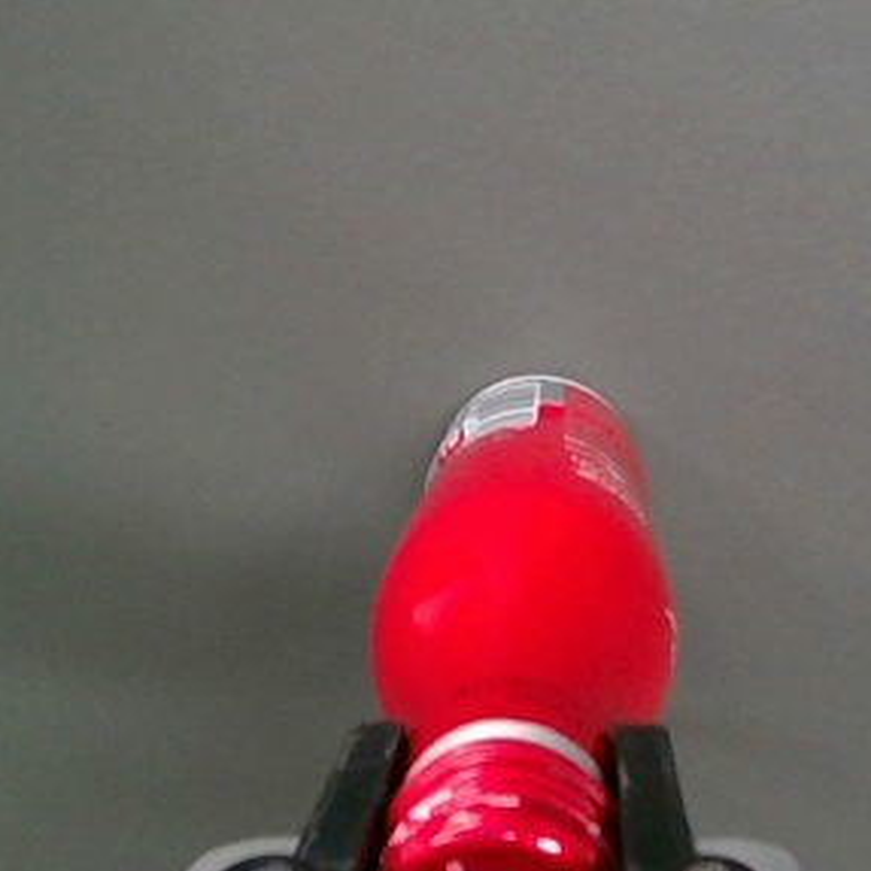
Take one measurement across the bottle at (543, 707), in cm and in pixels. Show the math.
Actual size: about 4.0 cm
Edge pixels: (383, 707), (660, 707)
Apparent size = 660 - 383 = 277 px
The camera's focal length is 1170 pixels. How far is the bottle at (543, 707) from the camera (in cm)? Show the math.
Distance = focal length * actual size / apparent size = 1170 * 4.0 / 277 = 16.9 cm
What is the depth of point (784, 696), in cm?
32.4
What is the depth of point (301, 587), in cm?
31.1
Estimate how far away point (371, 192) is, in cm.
28.9
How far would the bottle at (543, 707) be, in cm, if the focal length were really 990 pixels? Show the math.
Distance = focal length * actual size / apparent size = 990 * 4.0 / 277 = 14.3 cm
